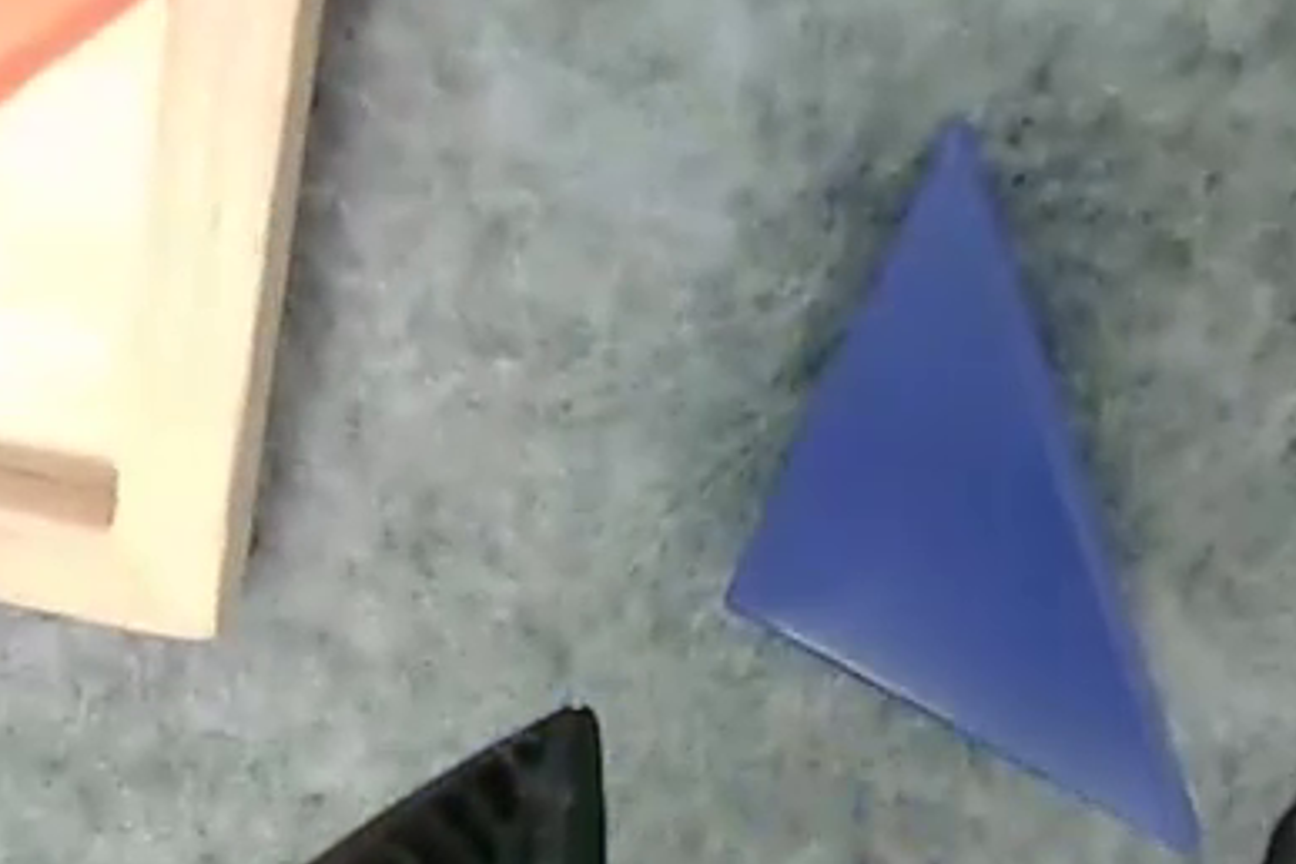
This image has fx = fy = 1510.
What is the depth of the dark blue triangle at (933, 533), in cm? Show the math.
True size ≈ 3.3 cm
Edge pixels: (727, 600), (1084, 485)
Size in pixels = √((1084 - 727)² + (600 - 485)²) = 375 px
Depth = focal length × true size / size in pixels = 1510 × 3.3 / 375 = 13.3 cm
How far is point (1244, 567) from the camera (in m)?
0.149
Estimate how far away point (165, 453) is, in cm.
13.5
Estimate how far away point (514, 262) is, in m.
0.138
